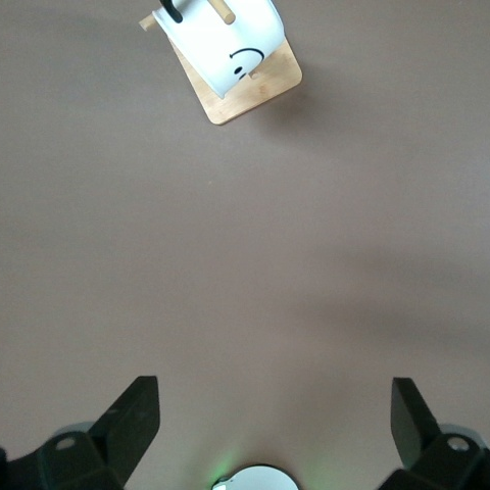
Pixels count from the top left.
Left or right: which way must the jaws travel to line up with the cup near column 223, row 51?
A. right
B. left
B
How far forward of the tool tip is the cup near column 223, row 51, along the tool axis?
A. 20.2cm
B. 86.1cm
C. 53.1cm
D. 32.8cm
A
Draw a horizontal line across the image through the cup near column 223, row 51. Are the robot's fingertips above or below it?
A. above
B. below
B
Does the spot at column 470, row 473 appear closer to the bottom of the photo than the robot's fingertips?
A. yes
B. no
A
